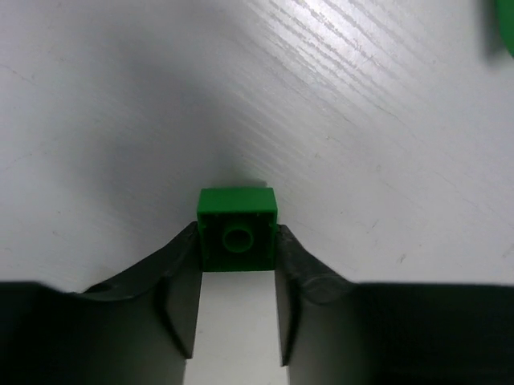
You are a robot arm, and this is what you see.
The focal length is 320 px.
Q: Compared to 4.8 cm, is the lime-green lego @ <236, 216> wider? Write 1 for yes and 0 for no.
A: 0
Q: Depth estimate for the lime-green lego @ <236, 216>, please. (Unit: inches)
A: Roughly 5.1 in.
